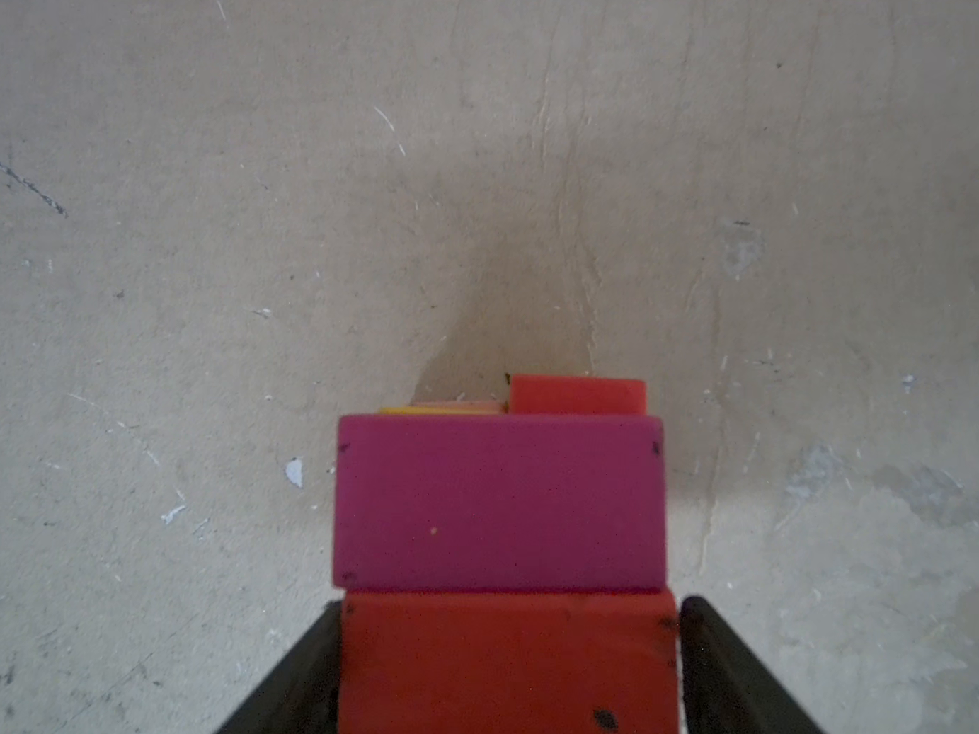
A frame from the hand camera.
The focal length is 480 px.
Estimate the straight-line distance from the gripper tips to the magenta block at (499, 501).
2.7 cm.
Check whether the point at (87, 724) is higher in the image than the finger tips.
No.
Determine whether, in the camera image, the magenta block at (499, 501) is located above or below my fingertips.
Above.
